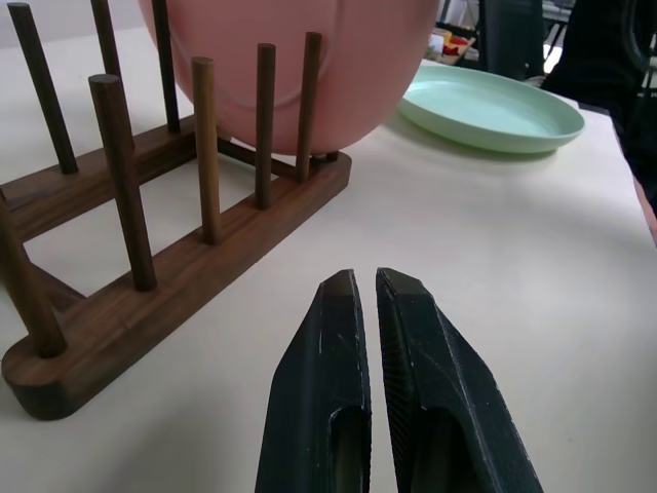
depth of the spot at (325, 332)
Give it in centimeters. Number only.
7
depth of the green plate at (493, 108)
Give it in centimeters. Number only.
46
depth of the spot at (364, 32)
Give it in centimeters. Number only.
19
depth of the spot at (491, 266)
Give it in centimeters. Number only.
23
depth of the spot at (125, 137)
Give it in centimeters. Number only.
12
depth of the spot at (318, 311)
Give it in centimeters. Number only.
8
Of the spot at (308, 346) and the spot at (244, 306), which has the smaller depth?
spot at (308, 346)
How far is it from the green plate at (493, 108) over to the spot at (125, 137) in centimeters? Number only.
44
